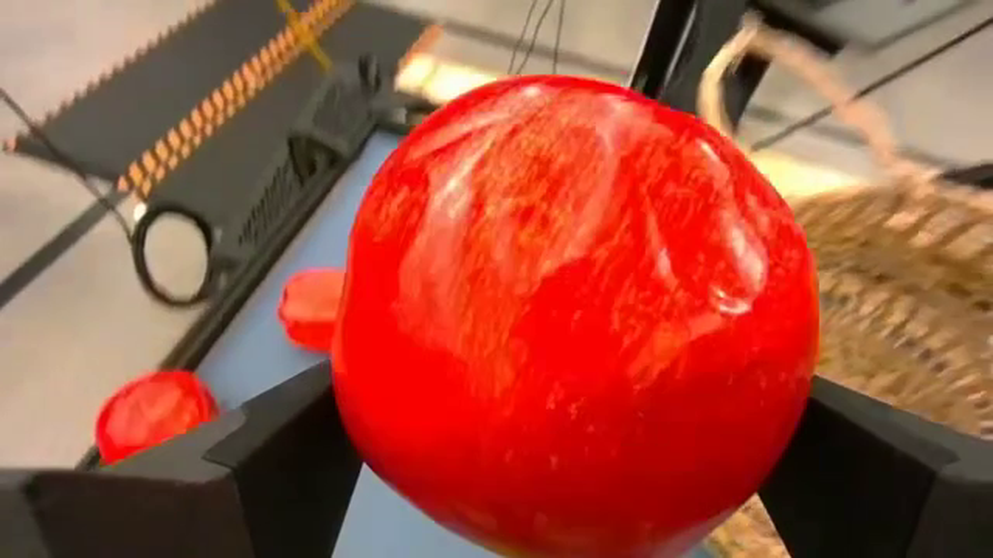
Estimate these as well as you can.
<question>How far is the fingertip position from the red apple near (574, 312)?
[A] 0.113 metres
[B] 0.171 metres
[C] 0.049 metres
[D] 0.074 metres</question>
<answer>C</answer>
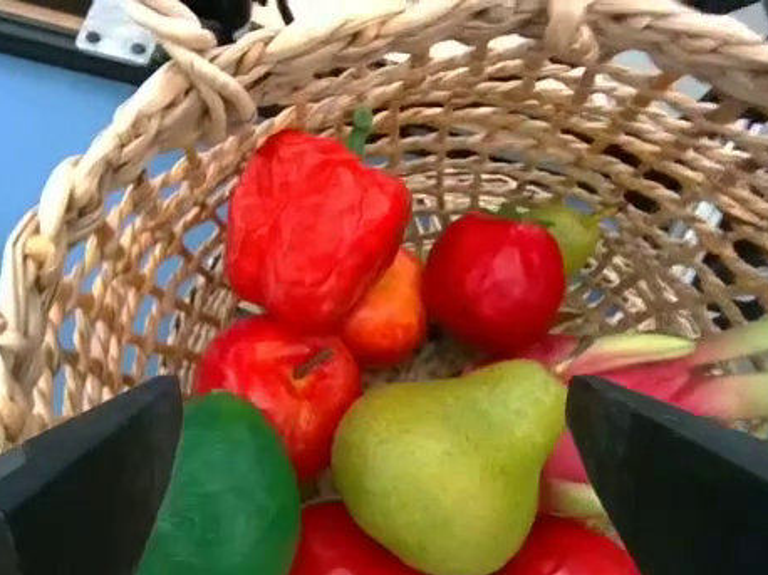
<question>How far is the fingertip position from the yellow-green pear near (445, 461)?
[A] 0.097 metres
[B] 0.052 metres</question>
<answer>A</answer>
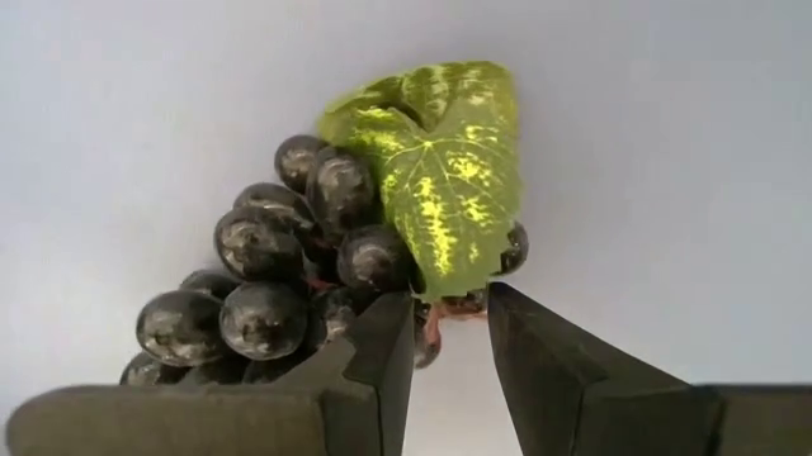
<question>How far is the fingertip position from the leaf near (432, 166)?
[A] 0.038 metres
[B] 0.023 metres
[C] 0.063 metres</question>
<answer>A</answer>
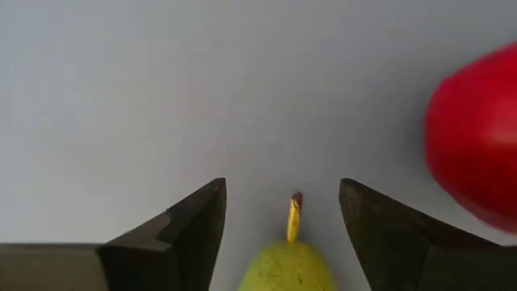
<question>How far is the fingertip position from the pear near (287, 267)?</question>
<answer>0.031 metres.</answer>
